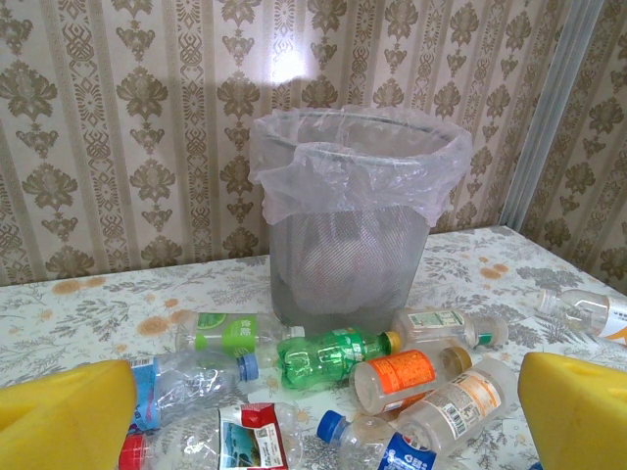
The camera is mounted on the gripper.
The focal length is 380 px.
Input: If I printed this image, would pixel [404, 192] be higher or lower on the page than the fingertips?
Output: Higher
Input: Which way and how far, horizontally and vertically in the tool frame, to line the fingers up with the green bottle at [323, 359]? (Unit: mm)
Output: 5 millimeters right, 259 millimeters down
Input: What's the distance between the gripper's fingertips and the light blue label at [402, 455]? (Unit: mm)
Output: 307 millimeters
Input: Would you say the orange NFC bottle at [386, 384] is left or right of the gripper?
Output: Right
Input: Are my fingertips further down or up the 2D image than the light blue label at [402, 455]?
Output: Up
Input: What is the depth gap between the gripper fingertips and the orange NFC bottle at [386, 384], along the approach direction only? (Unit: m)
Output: 0.233 meters
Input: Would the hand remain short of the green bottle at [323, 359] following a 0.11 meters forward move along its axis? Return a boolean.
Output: True
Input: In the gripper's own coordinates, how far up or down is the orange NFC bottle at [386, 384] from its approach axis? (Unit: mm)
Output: 255 millimeters down
